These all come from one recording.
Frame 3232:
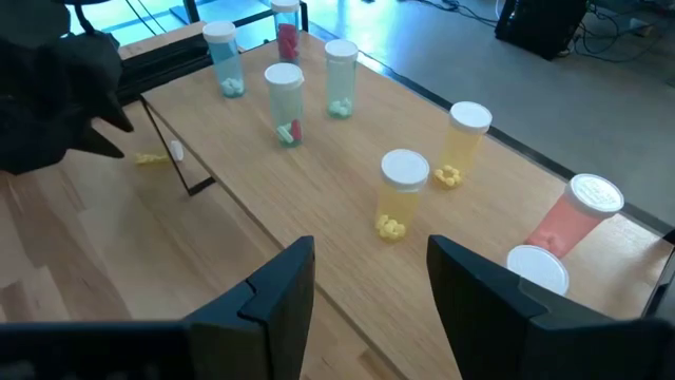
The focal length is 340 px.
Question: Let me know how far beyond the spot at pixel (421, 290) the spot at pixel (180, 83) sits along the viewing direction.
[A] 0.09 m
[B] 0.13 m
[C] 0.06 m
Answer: B

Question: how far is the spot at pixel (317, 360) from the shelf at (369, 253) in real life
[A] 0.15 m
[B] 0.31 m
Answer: A

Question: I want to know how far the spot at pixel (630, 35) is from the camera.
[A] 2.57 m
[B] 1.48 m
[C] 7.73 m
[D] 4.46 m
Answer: A

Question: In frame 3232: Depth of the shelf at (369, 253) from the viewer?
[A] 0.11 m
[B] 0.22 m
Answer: B

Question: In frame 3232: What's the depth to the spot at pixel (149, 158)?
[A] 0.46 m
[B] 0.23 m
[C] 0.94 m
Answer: A

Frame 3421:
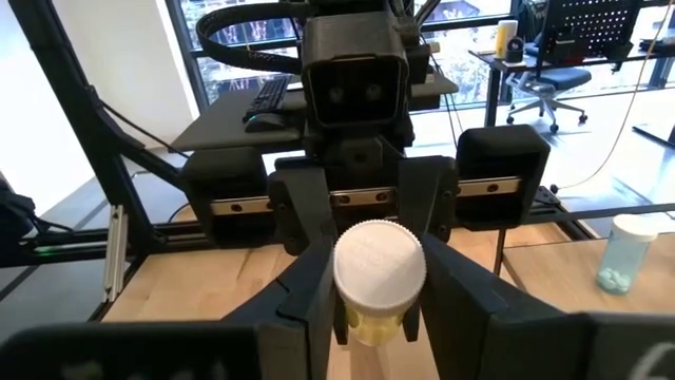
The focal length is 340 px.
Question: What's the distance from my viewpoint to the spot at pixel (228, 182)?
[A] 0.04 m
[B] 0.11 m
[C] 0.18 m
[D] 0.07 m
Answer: C

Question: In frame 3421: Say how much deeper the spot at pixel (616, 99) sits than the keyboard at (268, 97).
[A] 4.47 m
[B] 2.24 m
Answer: B

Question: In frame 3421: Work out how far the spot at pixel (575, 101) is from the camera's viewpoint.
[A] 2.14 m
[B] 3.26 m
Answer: B

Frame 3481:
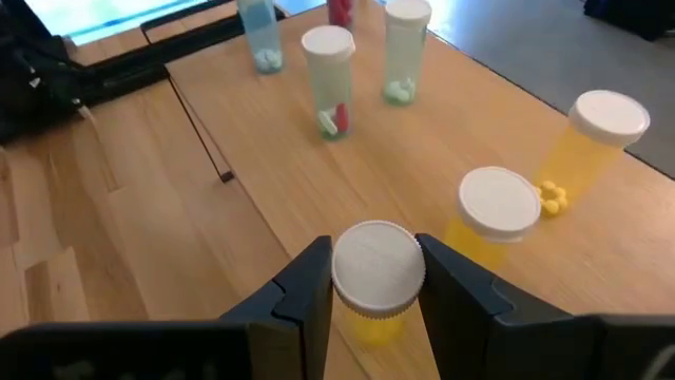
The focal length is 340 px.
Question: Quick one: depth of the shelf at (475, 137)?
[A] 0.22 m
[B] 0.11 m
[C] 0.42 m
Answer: A

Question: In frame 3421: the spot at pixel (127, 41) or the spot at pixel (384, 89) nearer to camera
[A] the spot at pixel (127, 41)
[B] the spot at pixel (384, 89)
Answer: B

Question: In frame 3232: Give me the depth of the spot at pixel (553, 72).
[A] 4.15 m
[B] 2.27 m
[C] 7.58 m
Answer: B

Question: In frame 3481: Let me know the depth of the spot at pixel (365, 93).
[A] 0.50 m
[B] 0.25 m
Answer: B

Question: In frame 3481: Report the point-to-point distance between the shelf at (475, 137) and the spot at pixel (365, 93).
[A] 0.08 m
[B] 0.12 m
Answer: A

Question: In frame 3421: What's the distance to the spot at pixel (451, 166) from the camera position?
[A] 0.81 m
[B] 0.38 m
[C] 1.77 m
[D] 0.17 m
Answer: D

